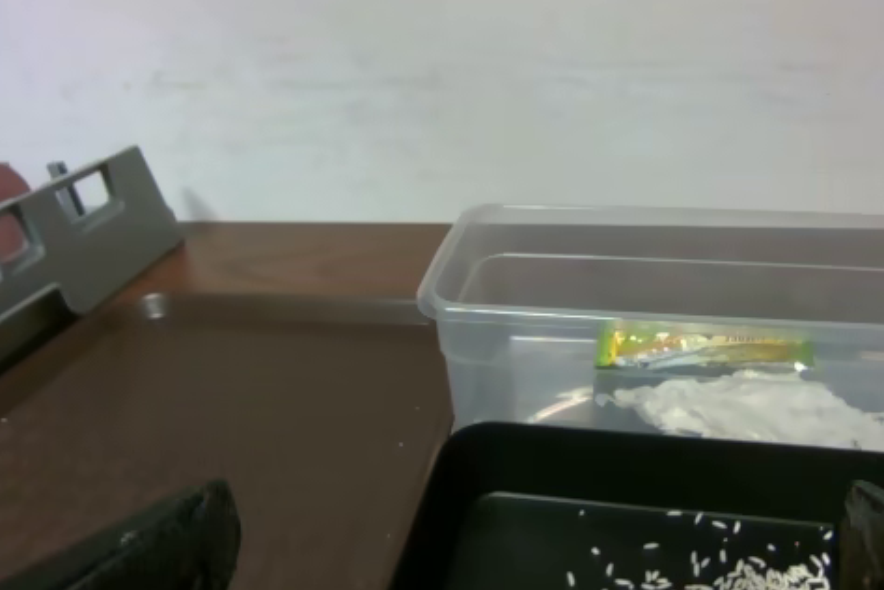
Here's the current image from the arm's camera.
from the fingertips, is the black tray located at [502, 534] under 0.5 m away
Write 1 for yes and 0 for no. 1
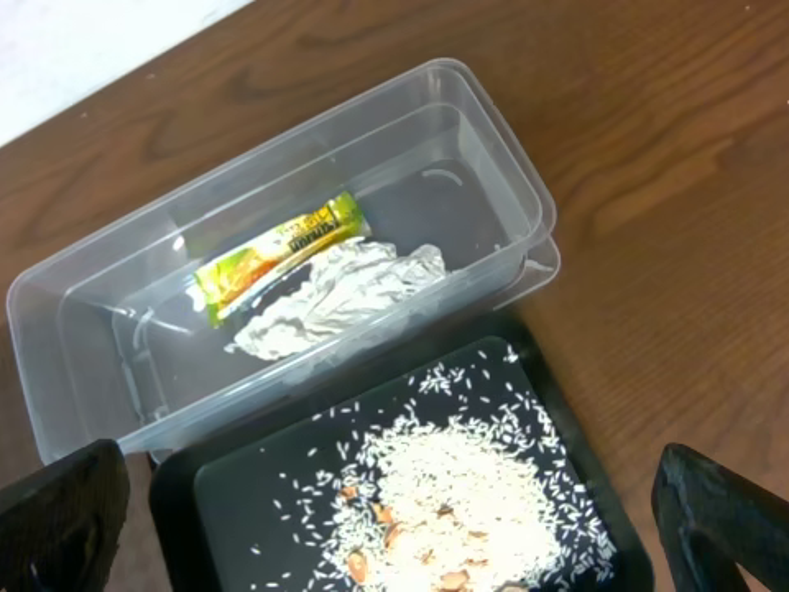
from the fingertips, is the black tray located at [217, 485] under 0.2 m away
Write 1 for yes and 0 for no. 0
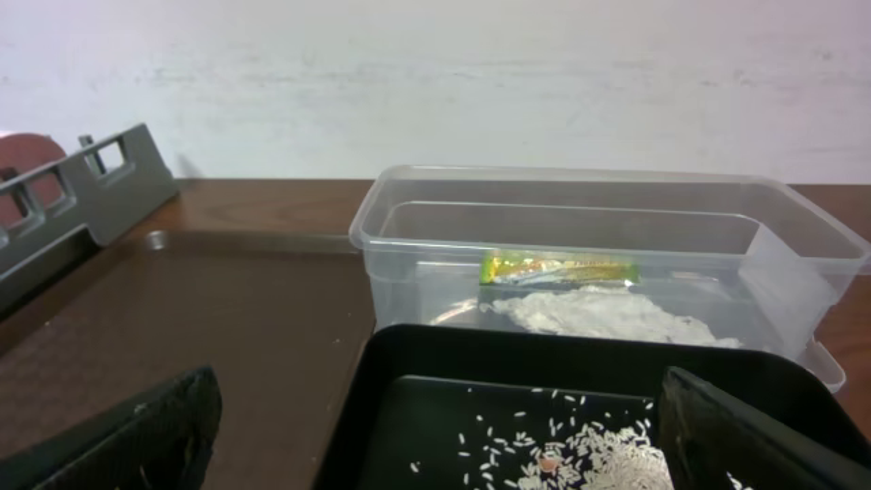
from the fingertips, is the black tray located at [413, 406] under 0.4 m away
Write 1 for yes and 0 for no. 1
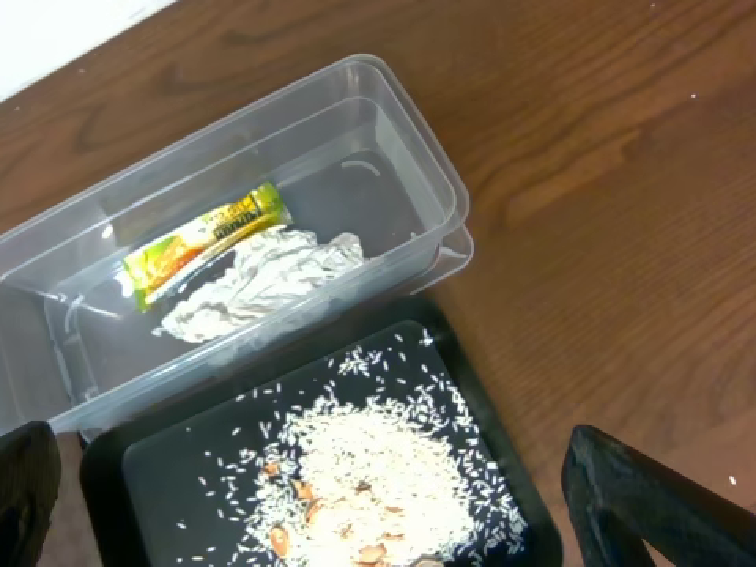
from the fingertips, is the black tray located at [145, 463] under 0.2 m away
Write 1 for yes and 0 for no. 0
